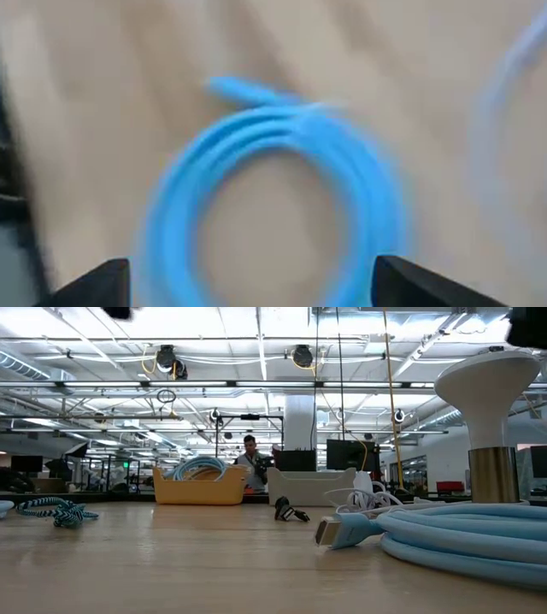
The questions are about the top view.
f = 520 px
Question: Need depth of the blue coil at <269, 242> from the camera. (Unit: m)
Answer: It's 0.268 m away.

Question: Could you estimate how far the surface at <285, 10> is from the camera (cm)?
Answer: Somewhere near 30.7 cm.

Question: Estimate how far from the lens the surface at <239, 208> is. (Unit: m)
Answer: Approximately 0.279 m.

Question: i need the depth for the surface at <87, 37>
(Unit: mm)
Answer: 351 mm or so.

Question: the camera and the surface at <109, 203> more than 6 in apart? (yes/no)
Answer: yes

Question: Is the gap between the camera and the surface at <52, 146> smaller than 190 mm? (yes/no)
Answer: no

